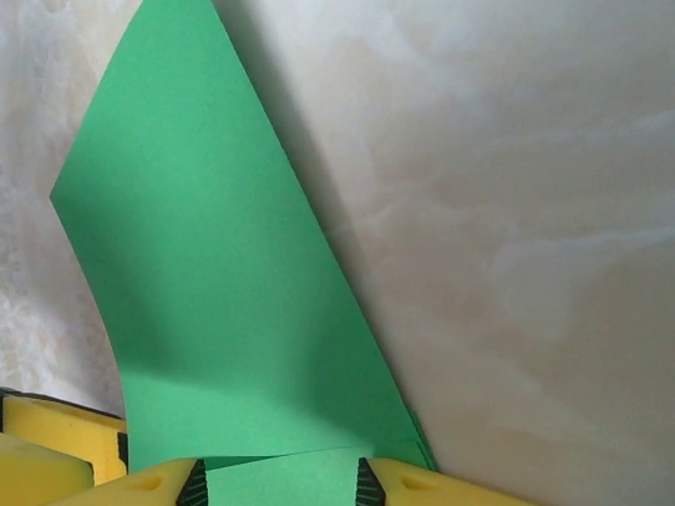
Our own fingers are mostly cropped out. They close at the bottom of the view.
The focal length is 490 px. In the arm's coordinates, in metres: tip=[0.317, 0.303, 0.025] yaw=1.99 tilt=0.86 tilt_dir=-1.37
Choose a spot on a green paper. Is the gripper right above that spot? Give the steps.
Green paper: pixel (248, 353)
Spot straight below the gripper: (326, 458)
Offset right in the picture ≈ -0.024 m
Offset up in the picture ≈ 0.016 m
Picture right, in the arm's axes = (cos(yaw), sin(yaw)) = (cos(1.99), sin(1.99)) = (-0.407, 0.913)
Picture up, in the arm's axes = (-sin(yaw), cos(yaw)) = (-0.913, -0.407)
Move = offset right × picture right + offset up × picture up = -0.024 × (-0.407, 0.913) + 0.016 × (-0.913, -0.407) = (-0.005, -0.028) m
New position = tip + move = (0.317, 0.303) + (-0.005, -0.028) = (0.312, 0.275) m
Length of the move = √((-0.005)² + (-0.028)²) = 0.028 m
Lined up (within 0.02 m)? 0.028 ≥ 0.02, so no
